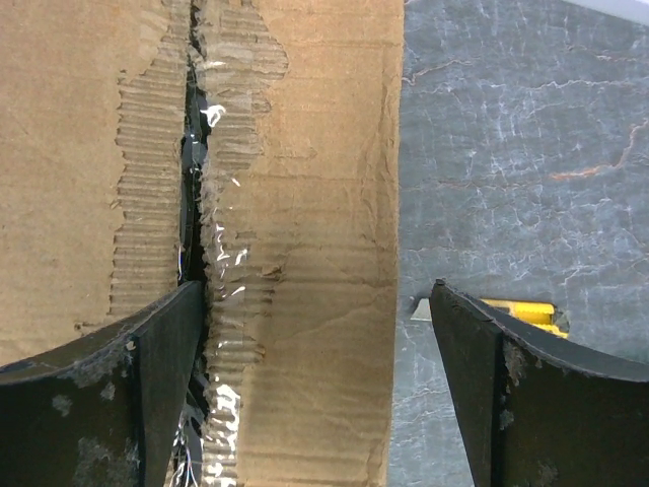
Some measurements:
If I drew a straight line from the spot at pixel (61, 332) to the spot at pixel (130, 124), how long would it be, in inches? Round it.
Roughly 3 inches in a straight line.
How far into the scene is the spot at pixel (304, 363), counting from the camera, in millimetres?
I'd estimate 137 millimetres.
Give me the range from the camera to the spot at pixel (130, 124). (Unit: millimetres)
It's 129 millimetres away.
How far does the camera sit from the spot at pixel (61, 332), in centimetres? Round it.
Close to 12 centimetres.
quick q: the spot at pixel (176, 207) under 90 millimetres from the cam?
Nope
